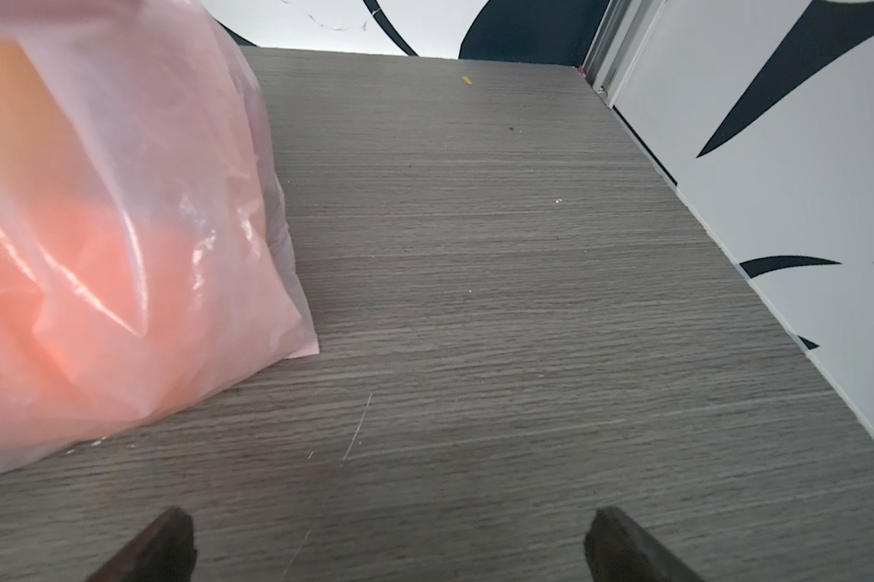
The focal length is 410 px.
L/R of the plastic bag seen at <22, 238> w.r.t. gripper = Left.
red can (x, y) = Red can not visible.
